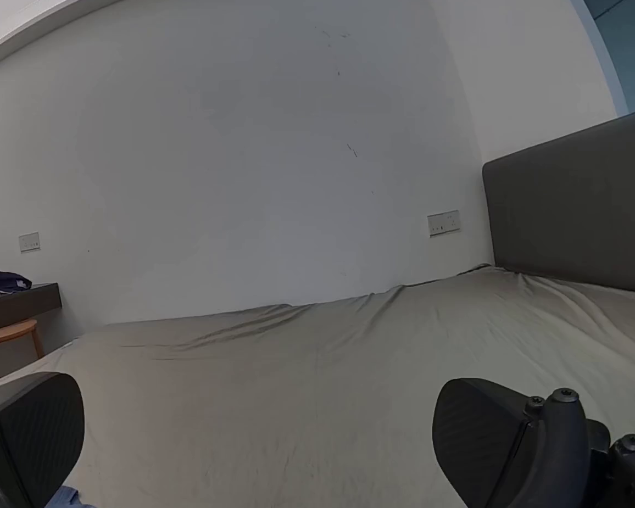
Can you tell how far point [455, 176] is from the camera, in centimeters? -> Roughly 143.3cm
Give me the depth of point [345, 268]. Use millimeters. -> Roughly 1419mm
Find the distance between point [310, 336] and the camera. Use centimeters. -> Roughly 100.0cm
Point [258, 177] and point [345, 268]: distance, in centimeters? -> Roughly 56.8cm
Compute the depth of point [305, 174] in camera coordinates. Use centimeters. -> Roughly 136.4cm
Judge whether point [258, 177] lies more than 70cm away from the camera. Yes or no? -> Yes
